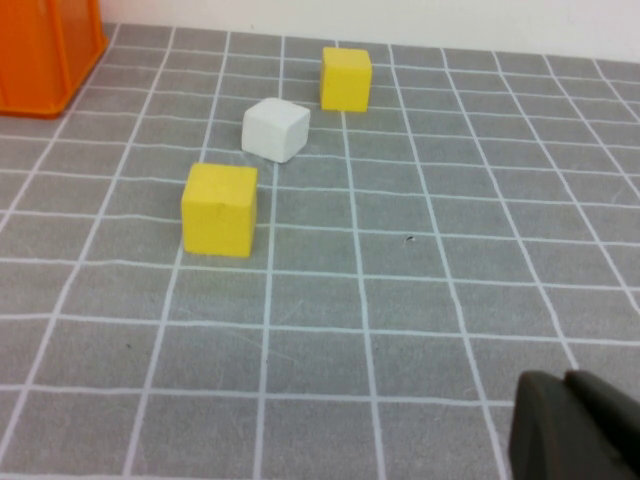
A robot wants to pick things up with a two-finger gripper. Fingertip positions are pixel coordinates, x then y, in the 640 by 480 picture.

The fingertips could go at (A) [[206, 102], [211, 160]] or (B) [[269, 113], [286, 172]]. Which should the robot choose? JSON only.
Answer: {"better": "B", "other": "misses"}

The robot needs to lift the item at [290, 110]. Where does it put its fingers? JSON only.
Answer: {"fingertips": [[230, 123], [321, 156]]}

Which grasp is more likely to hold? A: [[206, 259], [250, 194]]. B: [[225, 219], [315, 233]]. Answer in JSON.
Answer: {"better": "A", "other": "finger_hits_object"}

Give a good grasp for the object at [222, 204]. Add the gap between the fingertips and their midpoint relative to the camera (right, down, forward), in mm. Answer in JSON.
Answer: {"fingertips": [[167, 219], [272, 228]], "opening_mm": 58, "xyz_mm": [-54, -16, 340]}

